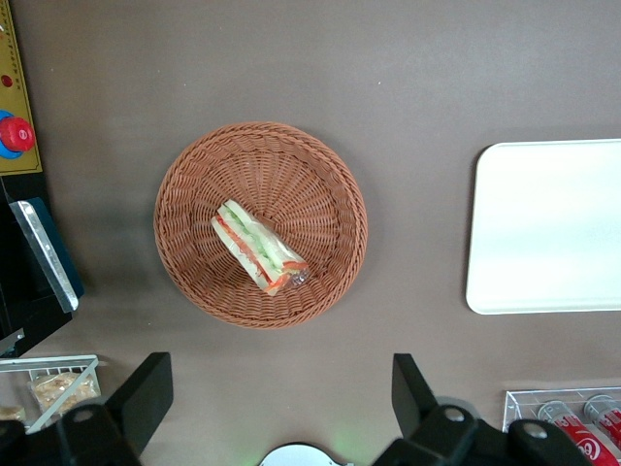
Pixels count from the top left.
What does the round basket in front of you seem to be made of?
Woven wicker
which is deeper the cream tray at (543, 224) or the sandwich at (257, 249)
The cream tray.
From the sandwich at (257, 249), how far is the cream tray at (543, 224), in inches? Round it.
Approximately 17 inches.
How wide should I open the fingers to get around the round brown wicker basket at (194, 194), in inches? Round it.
Approximately 11 inches.
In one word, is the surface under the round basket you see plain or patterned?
Plain
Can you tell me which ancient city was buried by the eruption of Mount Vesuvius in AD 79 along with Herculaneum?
Pompeii was buried by that eruption.
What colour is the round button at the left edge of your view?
The round button is red with a blue ring around it.
